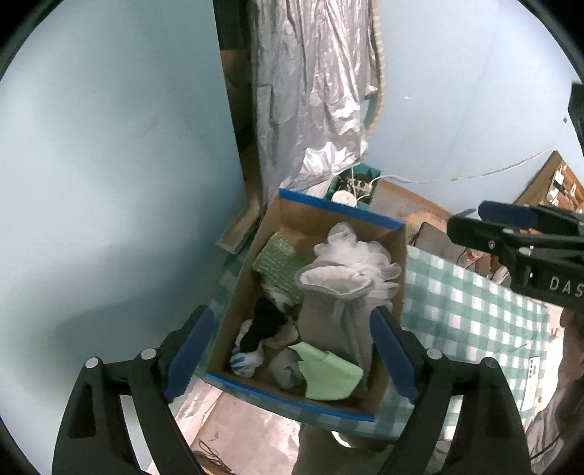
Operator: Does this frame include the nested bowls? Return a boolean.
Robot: False
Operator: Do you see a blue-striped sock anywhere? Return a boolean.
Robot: True
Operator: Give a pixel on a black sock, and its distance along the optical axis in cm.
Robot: 264,324, 31.7 cm
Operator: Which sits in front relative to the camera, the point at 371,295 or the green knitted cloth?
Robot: That's the point at 371,295.
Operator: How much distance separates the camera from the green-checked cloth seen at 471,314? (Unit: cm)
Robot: It's about 35.9 cm away.
